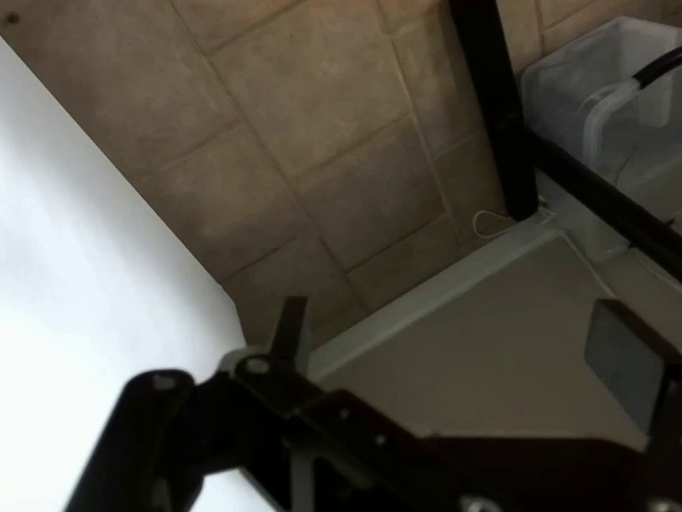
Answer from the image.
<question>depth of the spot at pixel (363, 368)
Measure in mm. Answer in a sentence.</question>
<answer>The distance from the camera to the spot at pixel (363, 368) is 1330 millimeters.</answer>
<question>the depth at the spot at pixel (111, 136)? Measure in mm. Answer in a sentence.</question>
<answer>Measured from the camera, the spot at pixel (111, 136) is 858 millimeters away.</answer>
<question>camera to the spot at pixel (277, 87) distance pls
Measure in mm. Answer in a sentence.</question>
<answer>The spot at pixel (277, 87) lies at roughly 908 millimeters from the camera.</answer>
